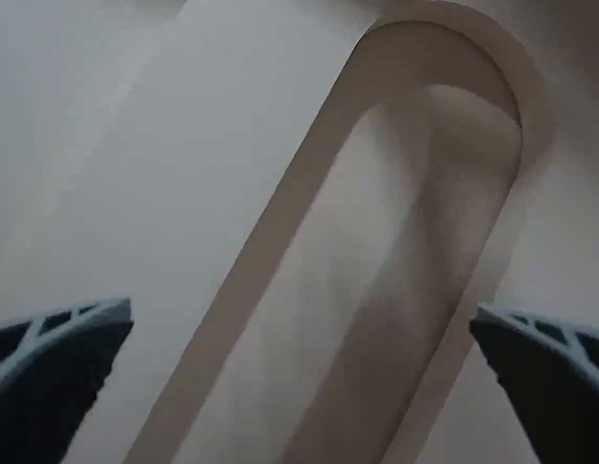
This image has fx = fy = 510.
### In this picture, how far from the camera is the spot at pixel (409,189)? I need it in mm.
In camera coordinates, the spot at pixel (409,189) has a depth of 1749 mm.

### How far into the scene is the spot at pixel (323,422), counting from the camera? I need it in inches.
Along the camera's viewing axis, the spot at pixel (323,422) is 67.1 in out.

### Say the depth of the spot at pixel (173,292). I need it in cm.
From where the picture was taken, the spot at pixel (173,292) is about 139.4 cm away.

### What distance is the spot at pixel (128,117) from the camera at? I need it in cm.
Looking through the camera, the spot at pixel (128,117) is about 134.7 cm away.

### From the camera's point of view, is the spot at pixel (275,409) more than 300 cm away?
no

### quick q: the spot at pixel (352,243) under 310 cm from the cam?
yes

